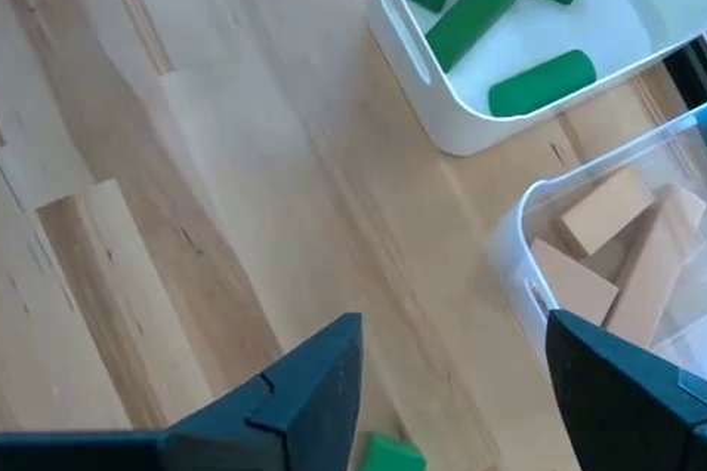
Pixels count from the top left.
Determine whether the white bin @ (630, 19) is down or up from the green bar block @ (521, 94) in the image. up
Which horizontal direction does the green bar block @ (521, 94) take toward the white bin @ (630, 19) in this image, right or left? right
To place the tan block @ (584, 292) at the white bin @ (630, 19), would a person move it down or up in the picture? up
